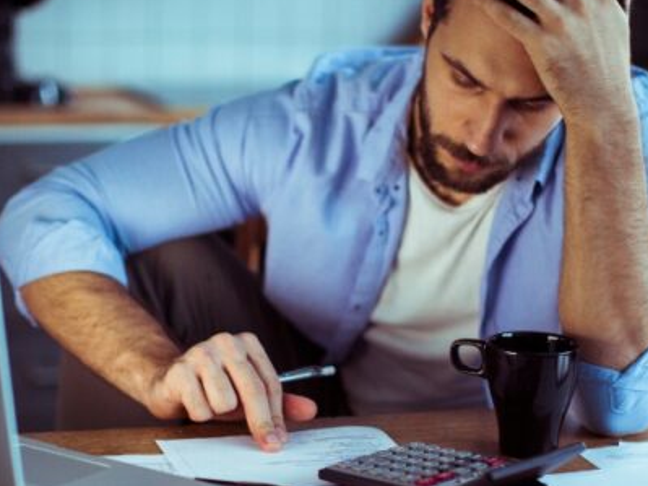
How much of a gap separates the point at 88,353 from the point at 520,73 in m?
0.56

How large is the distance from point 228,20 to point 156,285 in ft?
7.63

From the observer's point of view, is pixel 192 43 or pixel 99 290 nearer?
pixel 99 290

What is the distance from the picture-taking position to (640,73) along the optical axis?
1.90 m

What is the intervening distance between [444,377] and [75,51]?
7.77 ft

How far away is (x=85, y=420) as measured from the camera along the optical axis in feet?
5.71

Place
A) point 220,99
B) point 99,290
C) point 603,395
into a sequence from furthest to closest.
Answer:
point 220,99 > point 99,290 > point 603,395

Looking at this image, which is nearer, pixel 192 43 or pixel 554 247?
pixel 554 247

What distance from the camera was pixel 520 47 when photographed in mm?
1608

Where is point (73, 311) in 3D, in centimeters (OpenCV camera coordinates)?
(-28, 8, 165)

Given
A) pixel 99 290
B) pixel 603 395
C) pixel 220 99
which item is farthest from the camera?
pixel 220 99

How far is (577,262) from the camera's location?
155 centimetres

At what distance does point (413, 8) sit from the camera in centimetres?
419

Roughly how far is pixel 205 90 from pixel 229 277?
209 centimetres

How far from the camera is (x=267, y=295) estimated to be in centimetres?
196

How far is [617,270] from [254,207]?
62 centimetres

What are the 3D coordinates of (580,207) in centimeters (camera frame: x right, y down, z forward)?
(27, -4, 157)

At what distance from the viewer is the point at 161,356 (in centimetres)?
152

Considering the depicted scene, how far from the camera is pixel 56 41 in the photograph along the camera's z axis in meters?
3.99

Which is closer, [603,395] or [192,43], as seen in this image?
[603,395]

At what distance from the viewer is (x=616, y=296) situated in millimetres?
1522

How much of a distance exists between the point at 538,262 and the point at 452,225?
176 mm

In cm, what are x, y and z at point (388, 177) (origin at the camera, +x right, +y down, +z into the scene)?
(8, -8, 192)
